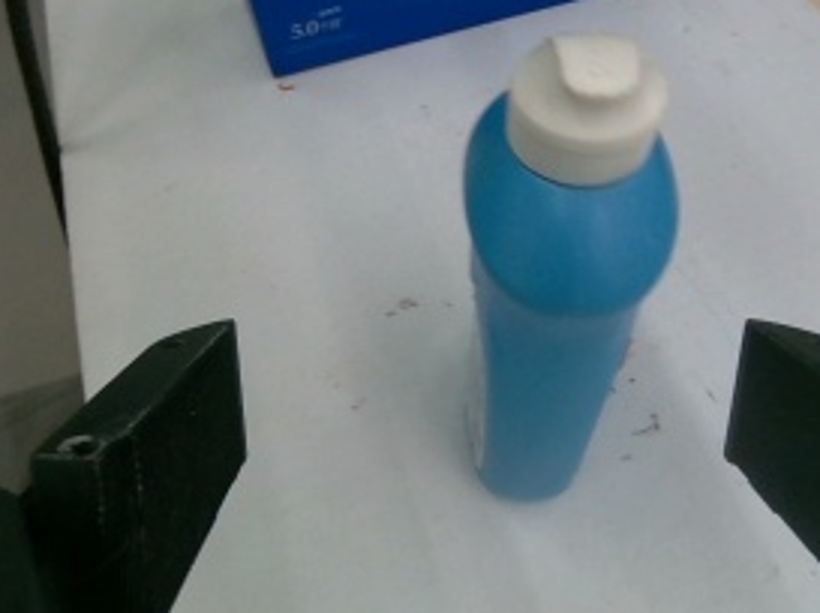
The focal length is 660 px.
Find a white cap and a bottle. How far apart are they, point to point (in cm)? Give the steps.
White cap: at (587, 88), depth ≈ 12.8 cm
Bottle: at (569, 175), depth ≈ 13.9 cm
Offset in the image plane ≈ 1.5 cm
Depth offset = 13.9 − 12.8 = 1.1 cm
Distance = √(offset in the image plane² + depth offset²) = √(1.5² + 1.1²) = 1.9 cm
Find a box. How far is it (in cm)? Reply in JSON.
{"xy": [340, 10], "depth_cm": 40.0}
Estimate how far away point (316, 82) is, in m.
0.423
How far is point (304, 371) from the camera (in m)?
0.315
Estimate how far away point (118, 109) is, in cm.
41.9
